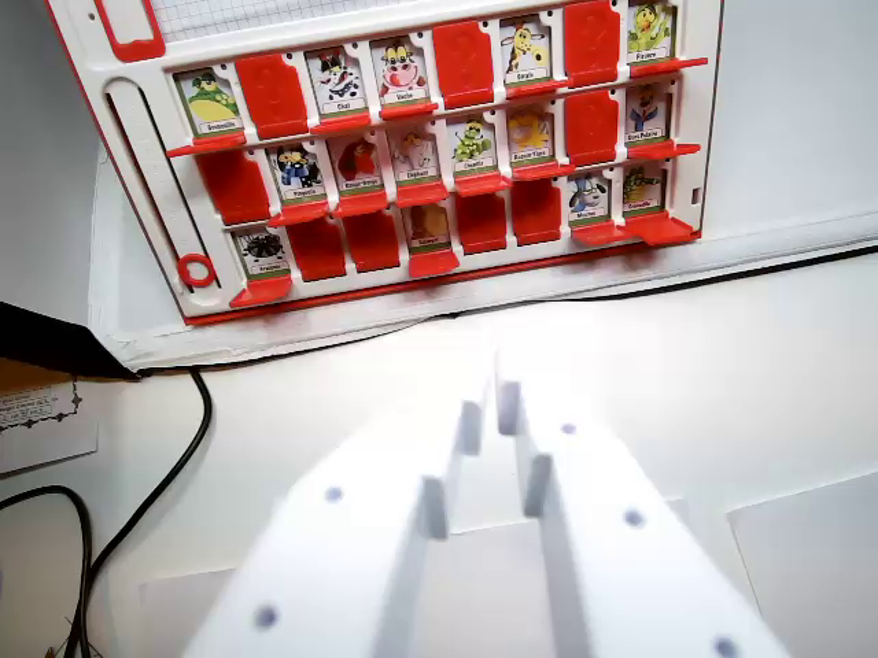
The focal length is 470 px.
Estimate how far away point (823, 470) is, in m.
0.258
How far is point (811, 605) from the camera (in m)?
0.233
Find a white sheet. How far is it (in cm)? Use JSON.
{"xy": [816, 562], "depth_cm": 24.1}
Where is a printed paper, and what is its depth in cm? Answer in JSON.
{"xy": [41, 420], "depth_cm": 28.4}
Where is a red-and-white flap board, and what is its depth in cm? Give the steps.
Location: (137, 165)
Edge pixels: (113, 162), (708, 162)
Size in the image = 708 - 113 = 595 px
True size: about 31.4 cm
Distance = focal length * true size / size in the image = 470 * 31.4 / 595 = 24.8 cm
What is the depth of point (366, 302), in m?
0.287
